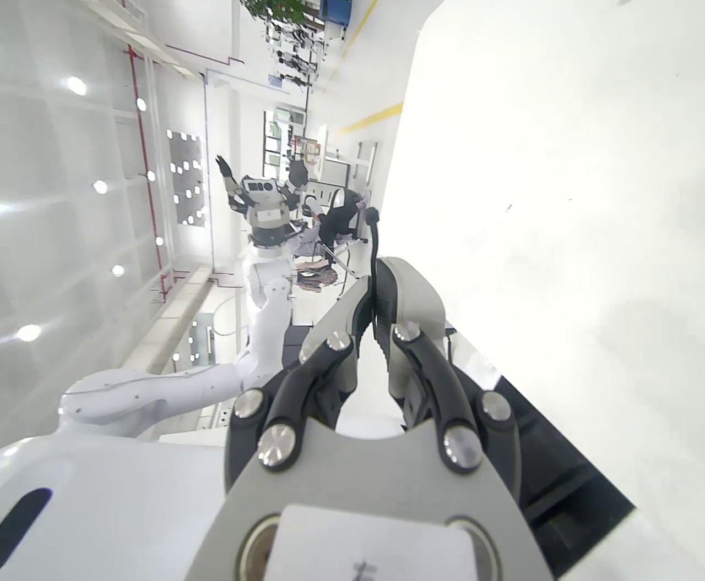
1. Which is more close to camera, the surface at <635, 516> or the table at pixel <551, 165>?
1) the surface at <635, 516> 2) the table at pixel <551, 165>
2
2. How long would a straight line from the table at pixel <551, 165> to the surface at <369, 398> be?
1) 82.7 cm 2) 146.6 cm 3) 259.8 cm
3
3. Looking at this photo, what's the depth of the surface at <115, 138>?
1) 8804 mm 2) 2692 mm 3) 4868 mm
3
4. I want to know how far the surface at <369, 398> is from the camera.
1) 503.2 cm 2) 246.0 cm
2
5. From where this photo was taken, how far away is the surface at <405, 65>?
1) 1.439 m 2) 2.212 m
2
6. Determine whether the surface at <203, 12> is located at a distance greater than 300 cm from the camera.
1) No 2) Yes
2
